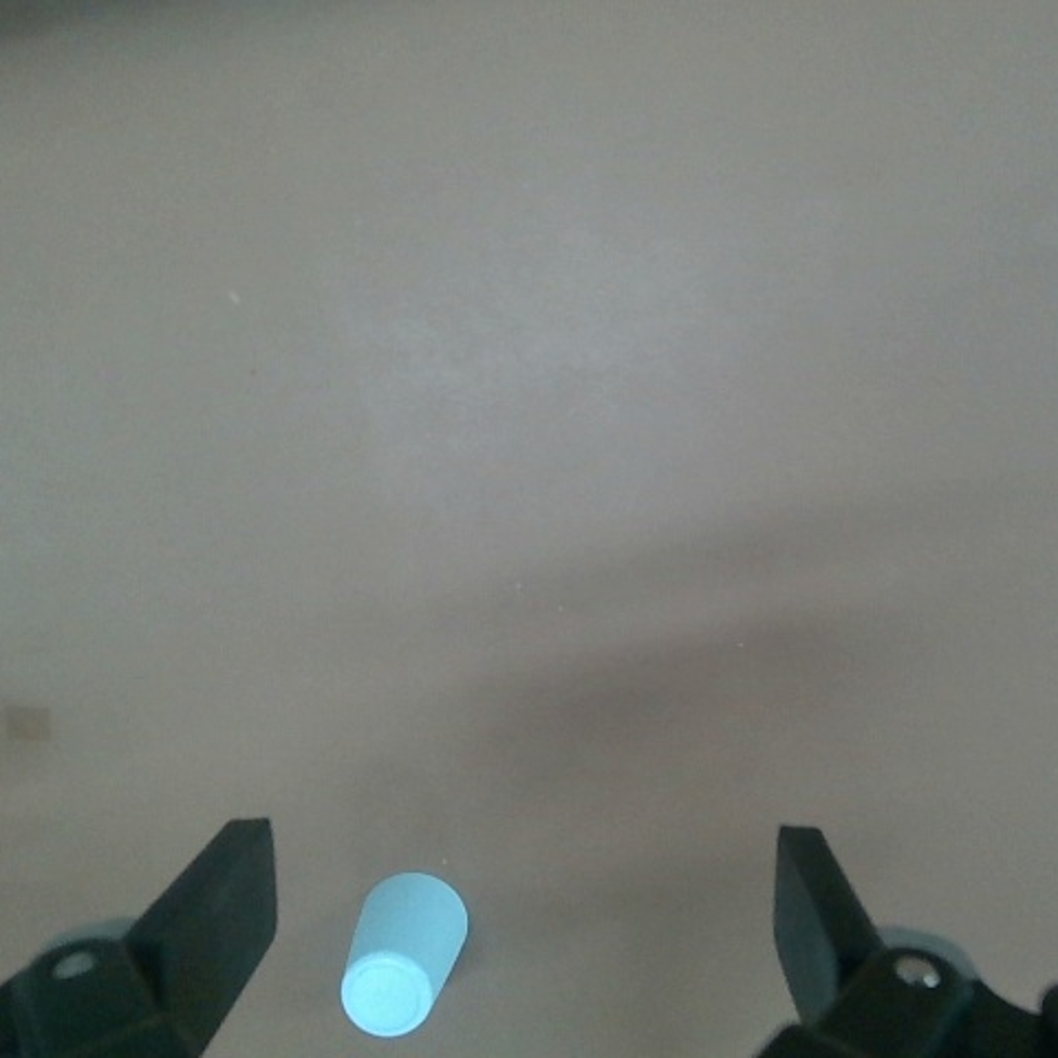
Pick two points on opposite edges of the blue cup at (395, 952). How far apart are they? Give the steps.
Physical size ≈ 6.6 cm
Opposite edges: (352, 938), (450, 971)
Size in the image = √((450 − 352)² + (971 − 938)²) = 103 px
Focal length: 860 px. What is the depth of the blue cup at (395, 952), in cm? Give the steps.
Depth = focal length × physical size ÷ size in the image = 860 × 6.6 ÷ 103 = 55.1 cm
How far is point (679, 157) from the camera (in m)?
0.54
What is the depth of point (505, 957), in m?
0.60
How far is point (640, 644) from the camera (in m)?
0.57
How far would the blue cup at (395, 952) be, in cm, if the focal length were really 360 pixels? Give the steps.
Depth = focal length × physical size ÷ size in the image = 360 × 6.6 ÷ 103 = 23.1 cm
